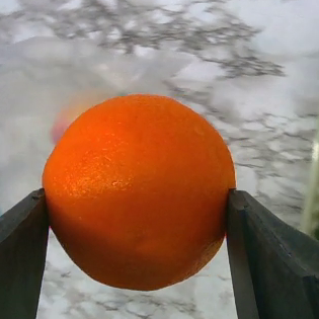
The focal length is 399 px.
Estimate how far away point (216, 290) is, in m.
0.413
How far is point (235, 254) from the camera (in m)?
0.131
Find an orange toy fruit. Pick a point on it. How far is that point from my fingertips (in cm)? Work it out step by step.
Where the fingertips would meet: at (145, 199), depth ≈ 14.9 cm
Orange toy fruit: at (139, 191), depth ≈ 12.7 cm
Forward = object depth - fingertip depth = 12.7 - 14.9 = -2.2 cm
Right of the fingertips ≈ -0.1 cm
Down from the fingertips ≈ -0.6 cm
Total distance = √(forward² + right² + down²) = √((-2.2)² + (-0.1)² + (-0.6)²) = 2.3 cm
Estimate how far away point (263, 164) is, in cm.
40.6
